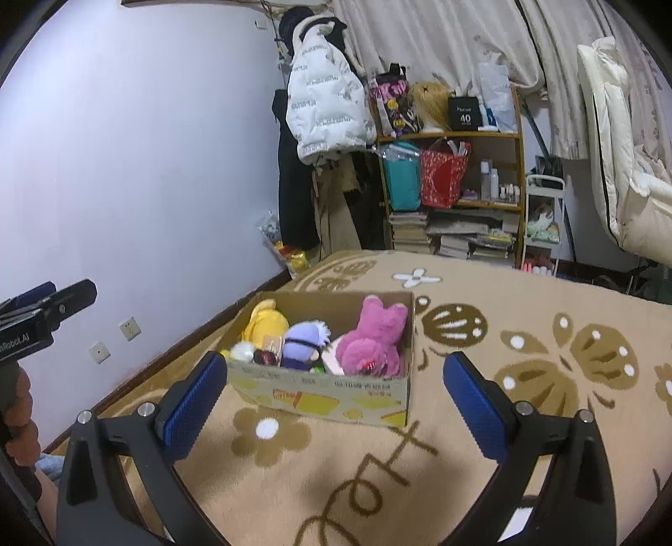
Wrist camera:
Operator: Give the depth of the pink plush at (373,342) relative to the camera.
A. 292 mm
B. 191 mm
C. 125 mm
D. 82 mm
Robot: A. 292 mm
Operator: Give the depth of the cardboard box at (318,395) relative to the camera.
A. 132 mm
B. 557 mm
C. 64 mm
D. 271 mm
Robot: D. 271 mm
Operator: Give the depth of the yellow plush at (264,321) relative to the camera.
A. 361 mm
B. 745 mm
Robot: A. 361 mm
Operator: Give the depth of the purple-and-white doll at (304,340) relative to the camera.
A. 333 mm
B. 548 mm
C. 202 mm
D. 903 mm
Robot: A. 333 mm
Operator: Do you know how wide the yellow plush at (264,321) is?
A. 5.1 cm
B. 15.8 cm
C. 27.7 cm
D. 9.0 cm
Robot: A. 5.1 cm
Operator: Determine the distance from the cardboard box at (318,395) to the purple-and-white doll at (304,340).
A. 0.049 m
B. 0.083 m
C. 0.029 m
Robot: B. 0.083 m
